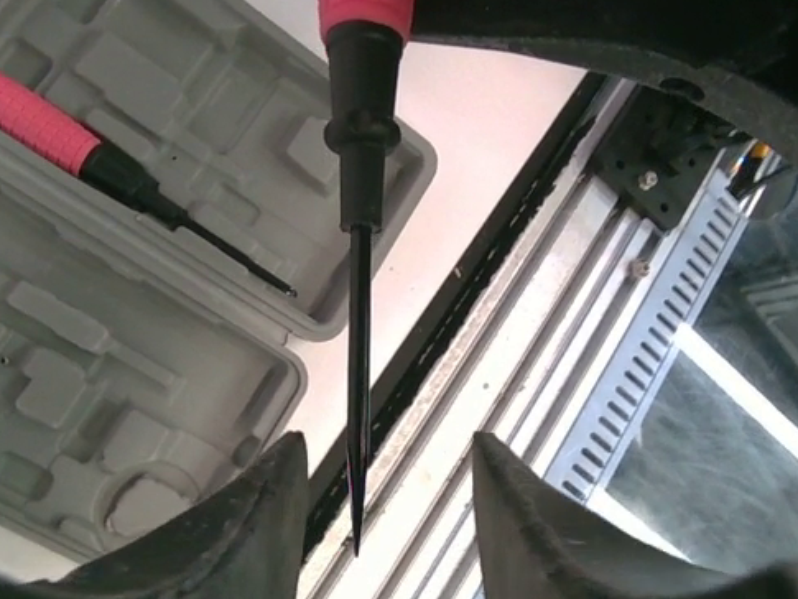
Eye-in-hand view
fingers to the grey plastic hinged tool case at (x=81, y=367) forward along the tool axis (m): 0.095
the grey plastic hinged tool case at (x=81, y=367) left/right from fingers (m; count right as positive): -0.133
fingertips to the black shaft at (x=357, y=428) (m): 0.015
